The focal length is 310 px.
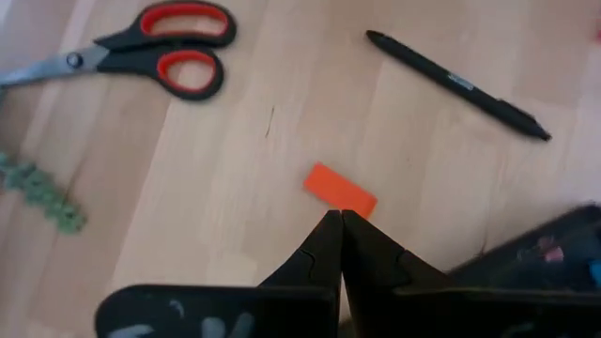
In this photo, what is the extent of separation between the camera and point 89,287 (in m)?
0.204

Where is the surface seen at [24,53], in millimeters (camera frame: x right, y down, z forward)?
(-205, -88, 222)

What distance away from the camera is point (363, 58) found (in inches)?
8.70

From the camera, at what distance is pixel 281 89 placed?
0.718ft

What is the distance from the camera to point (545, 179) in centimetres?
21.0

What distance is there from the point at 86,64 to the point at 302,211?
0.613 feet

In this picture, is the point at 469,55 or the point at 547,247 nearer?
the point at 547,247

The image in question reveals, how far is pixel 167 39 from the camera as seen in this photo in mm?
214

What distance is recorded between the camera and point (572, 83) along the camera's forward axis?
0.714 ft

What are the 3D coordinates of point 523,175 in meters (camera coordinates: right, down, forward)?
(0.154, 0.002, 0.211)

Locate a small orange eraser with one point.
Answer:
(340, 191)

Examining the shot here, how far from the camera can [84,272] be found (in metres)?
0.205

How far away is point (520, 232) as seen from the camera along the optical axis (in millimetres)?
207

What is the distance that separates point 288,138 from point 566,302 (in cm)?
18.9

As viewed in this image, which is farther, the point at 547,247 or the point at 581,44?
the point at 581,44

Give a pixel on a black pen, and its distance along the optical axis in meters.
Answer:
(461,84), 0.209 meters

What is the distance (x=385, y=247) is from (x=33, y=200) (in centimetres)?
23.7

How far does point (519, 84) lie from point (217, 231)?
0.239m
